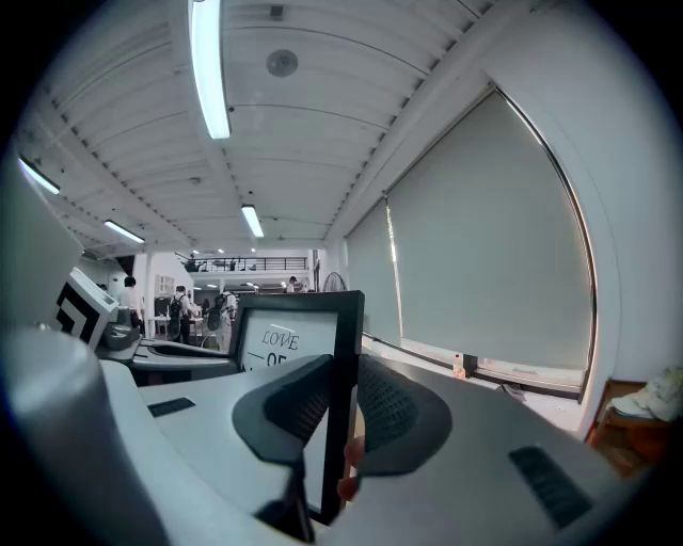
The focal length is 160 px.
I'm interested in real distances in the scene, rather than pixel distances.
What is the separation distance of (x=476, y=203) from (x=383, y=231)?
1553 mm

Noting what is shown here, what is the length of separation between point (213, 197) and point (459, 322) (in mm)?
4320

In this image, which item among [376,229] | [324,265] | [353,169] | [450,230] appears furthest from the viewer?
[324,265]

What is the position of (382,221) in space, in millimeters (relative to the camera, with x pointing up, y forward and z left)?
(883, 2624, -658)

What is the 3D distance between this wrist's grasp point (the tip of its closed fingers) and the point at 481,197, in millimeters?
1701

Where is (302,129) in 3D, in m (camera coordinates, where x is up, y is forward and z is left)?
(1.802, 1.603, 0.511)

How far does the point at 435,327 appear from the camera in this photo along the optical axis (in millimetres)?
1620

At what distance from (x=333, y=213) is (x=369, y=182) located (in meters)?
1.57

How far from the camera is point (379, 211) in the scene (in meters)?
2.69

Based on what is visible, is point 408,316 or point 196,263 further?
point 196,263

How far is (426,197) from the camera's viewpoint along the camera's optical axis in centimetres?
169.4

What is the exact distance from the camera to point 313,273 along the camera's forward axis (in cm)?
484.9

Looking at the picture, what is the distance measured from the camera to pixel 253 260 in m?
5.06

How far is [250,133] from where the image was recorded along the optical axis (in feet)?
4.93

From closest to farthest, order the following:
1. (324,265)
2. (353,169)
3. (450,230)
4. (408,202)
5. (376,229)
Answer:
1. (450,230)
2. (408,202)
3. (353,169)
4. (376,229)
5. (324,265)

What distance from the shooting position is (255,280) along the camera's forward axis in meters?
5.18

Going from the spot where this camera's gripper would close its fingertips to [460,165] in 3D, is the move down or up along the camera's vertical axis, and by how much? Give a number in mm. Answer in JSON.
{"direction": "up", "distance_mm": 1110}

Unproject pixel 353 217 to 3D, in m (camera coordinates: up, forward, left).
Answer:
(1.215, 3.366, -0.220)

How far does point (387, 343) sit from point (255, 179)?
11.811 ft

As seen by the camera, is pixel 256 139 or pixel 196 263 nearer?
pixel 256 139

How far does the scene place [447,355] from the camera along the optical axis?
1565mm

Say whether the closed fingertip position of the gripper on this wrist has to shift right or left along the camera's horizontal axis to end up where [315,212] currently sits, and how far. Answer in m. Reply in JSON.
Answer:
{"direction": "left", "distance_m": 0.660}

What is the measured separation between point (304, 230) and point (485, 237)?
4.17m

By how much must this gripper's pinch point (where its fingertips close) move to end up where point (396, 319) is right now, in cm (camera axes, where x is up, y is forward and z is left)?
(-63.8, 223.2, -80.5)

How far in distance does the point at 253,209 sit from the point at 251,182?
479 mm

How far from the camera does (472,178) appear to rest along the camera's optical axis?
3.690ft

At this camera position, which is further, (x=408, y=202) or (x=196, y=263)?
(x=196, y=263)
